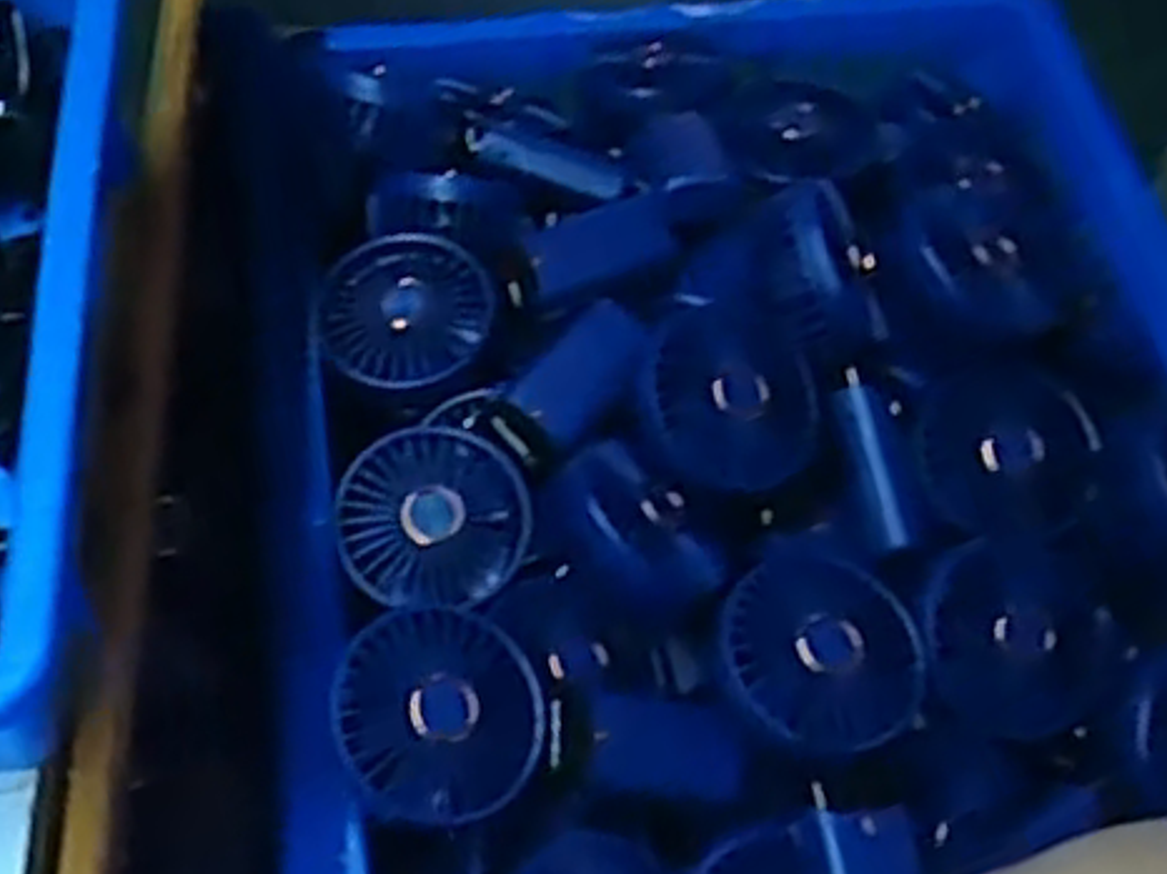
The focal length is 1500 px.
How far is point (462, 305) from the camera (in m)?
0.732
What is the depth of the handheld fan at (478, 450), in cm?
69.2
